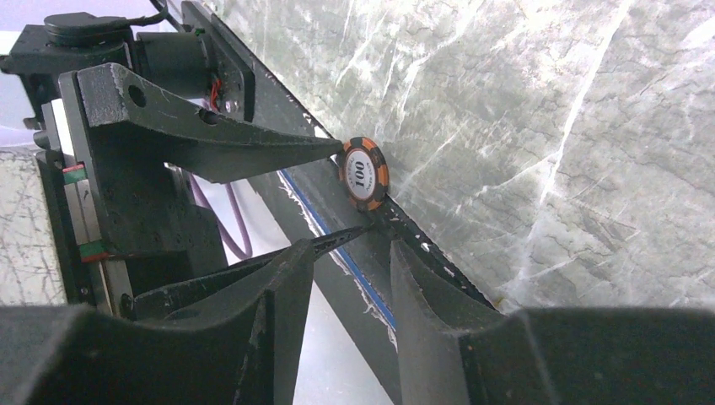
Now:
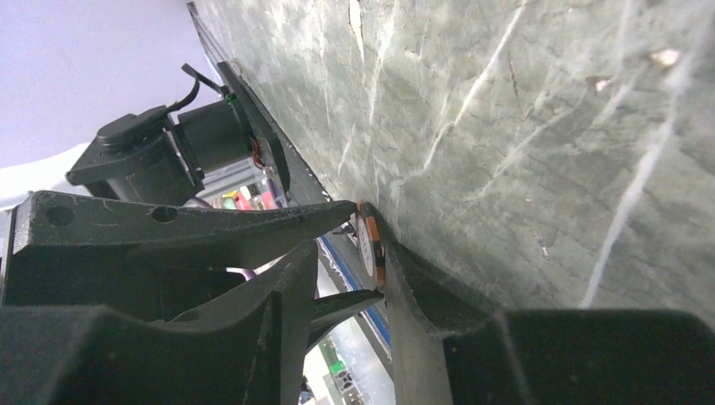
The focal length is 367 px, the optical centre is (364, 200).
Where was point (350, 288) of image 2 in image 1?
[310, 217]
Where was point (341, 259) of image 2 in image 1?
[300, 188]
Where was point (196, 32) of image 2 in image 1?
out of view
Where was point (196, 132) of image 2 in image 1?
[157, 54]
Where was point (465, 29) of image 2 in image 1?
out of view
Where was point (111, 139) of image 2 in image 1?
[63, 31]
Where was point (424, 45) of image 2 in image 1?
out of view
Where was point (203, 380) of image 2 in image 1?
on the gripper
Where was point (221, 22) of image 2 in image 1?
out of view
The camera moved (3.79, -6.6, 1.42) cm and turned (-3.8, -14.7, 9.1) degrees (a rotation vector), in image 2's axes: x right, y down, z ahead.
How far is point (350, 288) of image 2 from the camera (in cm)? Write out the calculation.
Same point in image 1: (310, 217)
Lens distortion: small
Without the rotation = (310, 217) rotated by (3.8, 14.7, -9.1) degrees = (406, 193)
Disparity in y = 193 - 288 = -95 px
Pixels from centre = 193 - 200 = -7 px
Depth = (focal length · move down - pixels from centre · move ahead) / disparity = (367 · (-6.6) - (-7) · 1.42) / (-95) = (-2422.2 - (-9.94)) / (-95) = -2412.26 / (-95) = 25.4 cm
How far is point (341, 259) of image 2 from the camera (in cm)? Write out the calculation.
Same point in image 1: (300, 188)
Lens distortion: small
Without the rotation = (300, 188) rotated by (3.8, 14.7, -9.1) degrees = (391, 167)
Disparity in y = 167 - 259 = -92 px
Pixels from centre = 167 - 200 = -33 px
Depth = (focal length · move down - pixels from centre · move ahead) / disparity = (367 · (-6.6) - (-33) · 1.42) / (-92) = (-2422.2 - (-46.86)) / (-92) = -2375.34 / (-92) = 25.8 cm
